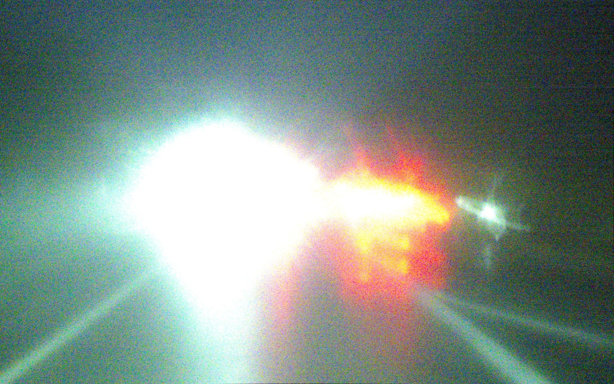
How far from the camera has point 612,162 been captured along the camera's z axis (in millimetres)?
36107

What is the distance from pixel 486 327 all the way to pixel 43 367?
14.1ft

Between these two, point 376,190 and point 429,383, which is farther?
point 376,190

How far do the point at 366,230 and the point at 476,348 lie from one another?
25.5 m

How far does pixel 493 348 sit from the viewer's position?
927 cm

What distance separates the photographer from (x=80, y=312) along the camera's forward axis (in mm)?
11339

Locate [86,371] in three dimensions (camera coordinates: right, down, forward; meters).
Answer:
(-1.58, 1.31, 7.93)

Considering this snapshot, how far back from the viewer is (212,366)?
8471 mm

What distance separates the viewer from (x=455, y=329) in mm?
10687

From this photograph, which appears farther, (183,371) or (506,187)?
(506,187)

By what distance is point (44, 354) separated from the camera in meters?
8.70

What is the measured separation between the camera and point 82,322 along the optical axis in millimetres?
10549

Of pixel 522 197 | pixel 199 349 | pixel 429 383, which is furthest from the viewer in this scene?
pixel 522 197

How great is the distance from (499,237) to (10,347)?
2503cm

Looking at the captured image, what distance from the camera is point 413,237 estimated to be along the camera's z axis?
1375 inches

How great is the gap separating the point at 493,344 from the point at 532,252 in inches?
927

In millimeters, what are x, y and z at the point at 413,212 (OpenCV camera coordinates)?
(3461, 765, 34953)

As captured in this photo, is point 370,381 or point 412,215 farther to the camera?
point 412,215

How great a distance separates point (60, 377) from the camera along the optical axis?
305 inches

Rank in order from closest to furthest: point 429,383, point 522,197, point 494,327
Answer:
point 429,383 → point 494,327 → point 522,197

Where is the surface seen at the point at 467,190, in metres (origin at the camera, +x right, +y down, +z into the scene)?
(4.88, 0.07, 32.88)

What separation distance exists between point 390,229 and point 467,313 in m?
23.5

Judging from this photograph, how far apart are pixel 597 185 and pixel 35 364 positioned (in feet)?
103
